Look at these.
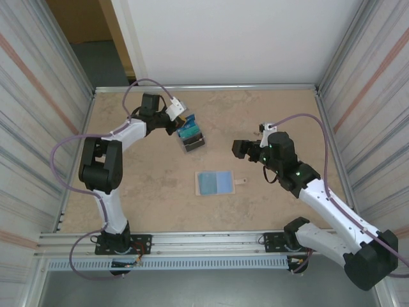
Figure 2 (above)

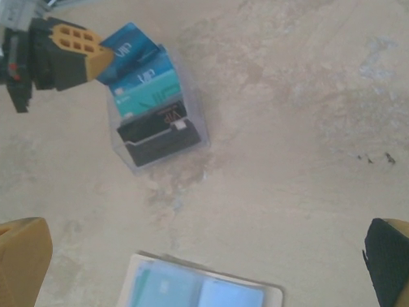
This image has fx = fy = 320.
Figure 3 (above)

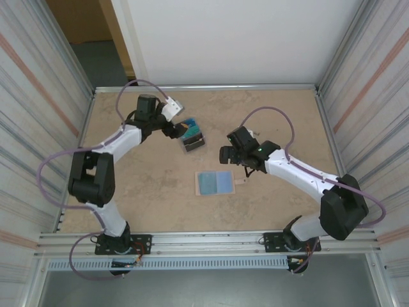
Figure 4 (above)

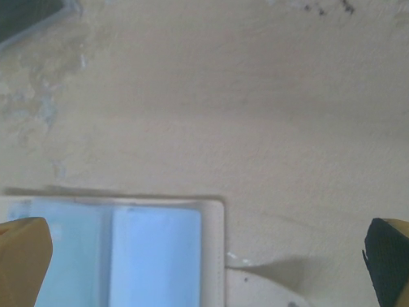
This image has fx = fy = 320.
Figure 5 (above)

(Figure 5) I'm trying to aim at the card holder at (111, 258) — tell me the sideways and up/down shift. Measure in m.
Go 0.063 m left and 0.101 m down.
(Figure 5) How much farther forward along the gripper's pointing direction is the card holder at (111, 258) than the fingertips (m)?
About 0.074 m along the axis.
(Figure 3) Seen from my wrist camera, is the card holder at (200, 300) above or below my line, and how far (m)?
The card holder at (200, 300) is 0.203 m down.
